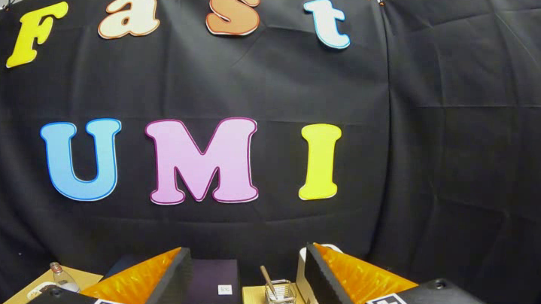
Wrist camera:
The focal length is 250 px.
Question: Can you tell how far point [137, 210] is from the camera?
A. 692 millimeters
B. 1175 millimeters
Answer: A

Question: Quick one: depth of point [315, 103]?
A. 1689 millimeters
B. 2375 millimeters
C. 854 millimeters
D. 1201 millimeters
Answer: C

Question: Estimate the camera's range to point [128, 112].
A. 3609 millimeters
B. 2059 millimeters
C. 1174 millimeters
D. 670 millimeters
Answer: D

Question: From the camera's point of view, is point [232, 202] more than 300 millimeters away?
A. Yes
B. No
Answer: A

Question: Looking at this photo, what's the depth of point [329, 99]?
A. 491 millimeters
B. 874 millimeters
Answer: B

Question: What's the range from the camera to point [322, 142]?
A. 857 millimeters
B. 451 millimeters
Answer: A

